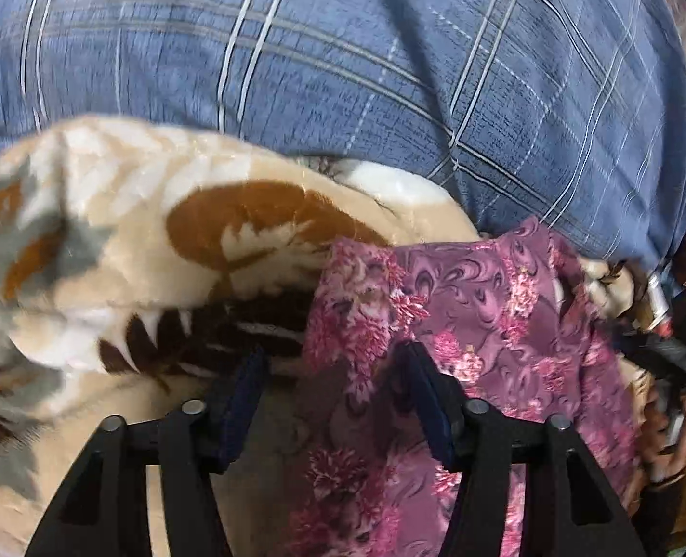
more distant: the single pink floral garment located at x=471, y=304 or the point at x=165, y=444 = the single pink floral garment located at x=471, y=304
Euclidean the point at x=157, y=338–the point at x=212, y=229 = 5.0cm
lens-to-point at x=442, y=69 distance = 13.2cm
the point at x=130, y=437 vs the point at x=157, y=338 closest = the point at x=130, y=437
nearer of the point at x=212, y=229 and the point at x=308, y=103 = the point at x=212, y=229
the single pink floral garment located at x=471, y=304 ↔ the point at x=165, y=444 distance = 14.5cm
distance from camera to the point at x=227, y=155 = 13.0cm
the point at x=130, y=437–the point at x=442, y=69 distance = 21.7cm
